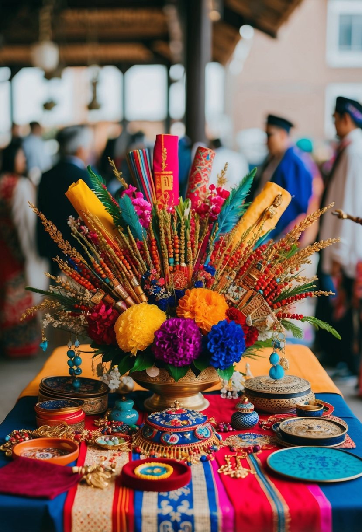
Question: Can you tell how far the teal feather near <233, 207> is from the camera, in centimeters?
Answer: 236.1 cm

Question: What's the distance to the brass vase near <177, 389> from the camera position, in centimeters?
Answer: 230.2 cm

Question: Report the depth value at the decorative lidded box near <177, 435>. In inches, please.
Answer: 83.9 in

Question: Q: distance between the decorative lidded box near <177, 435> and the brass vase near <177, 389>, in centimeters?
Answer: 18.8 cm

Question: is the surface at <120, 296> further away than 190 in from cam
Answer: no

